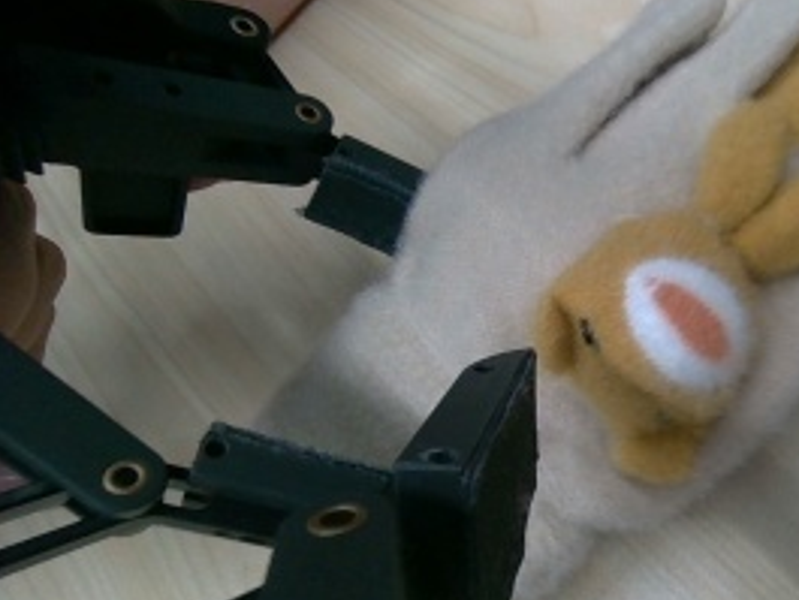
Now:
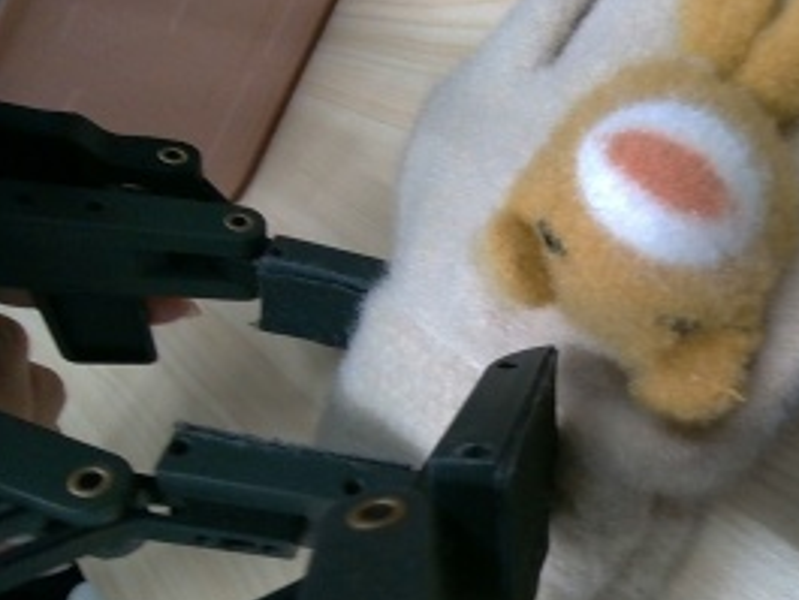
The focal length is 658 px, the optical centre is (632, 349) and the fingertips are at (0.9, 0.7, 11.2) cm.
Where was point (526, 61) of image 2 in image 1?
[561, 147]
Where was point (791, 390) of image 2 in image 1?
[720, 468]
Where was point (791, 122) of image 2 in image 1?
[760, 280]
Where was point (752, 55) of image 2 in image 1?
[746, 228]
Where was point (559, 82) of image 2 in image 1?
[588, 181]
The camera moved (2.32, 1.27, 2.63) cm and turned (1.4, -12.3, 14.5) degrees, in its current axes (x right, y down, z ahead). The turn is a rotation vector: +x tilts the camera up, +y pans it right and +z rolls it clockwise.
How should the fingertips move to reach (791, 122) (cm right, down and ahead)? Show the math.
Match in image 1: (760, 280)
Lens distortion: small
Without the rotation = (760, 280) rotated by (-1.4, 12.3, -14.5) degrees = (892, 242)
Parallax in y = 242 - 122 = 120 px
Pixels from centre = 242 - 349 = -107 px
Depth = (focal length · move down - pixels from centre · move ahead) / parallax = (658 · 1.27 - (-107) · 2.63) / 120 = (835.66 - (-281.41)) / 120 = 1117.07 / 120 = 9.3 cm
Right of the camera = (x - centre x) · depth / focal length = (791 - 632) · 9.3 / 658 = 2.2 cm
Down from the camera = (y - centre y) · depth / focal length = (122 - 349) · 9.3 / 658 = -3.2 cm
Offset = (right, down, depth) - fingertips = (2.2, -3.2, 9.3) - (0.9, 0.7, 11.2) = (1.3, -3.9, -1.9) cm
Between the fingers? no
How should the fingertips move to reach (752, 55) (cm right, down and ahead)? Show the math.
Match in image 1: (746, 228)
Lens distortion: small
Without the rotation = (746, 228) rotated by (-1.4, 12.3, -14.5) degrees = (862, 194)
Parallax in y = 194 - 55 = 139 px
Pixels from centre = 194 - 349 = -155 px
Depth = (focal length · move down - pixels from centre · move ahead) / parallax = (658 · 1.27 - (-155) · 2.63) / 139 = (835.66 - (-407.65)) / 139 = 1243.31 / 139 = 8.9 cm
Right of the camera = (x - centre x) · depth / focal length = (752 - 632) · 8.9 / 658 = 1.6 cm
Down from the camera = (y - centre y) · depth / focal length = (55 - 349) · 8.9 / 658 = -4.0 cm
Offset = (right, down, depth) - fingertips = (1.6, -4.0, 8.9) - (0.9, 0.7, 11.2) = (0.7, -4.7, -2.3) cm
Between the fingers? no
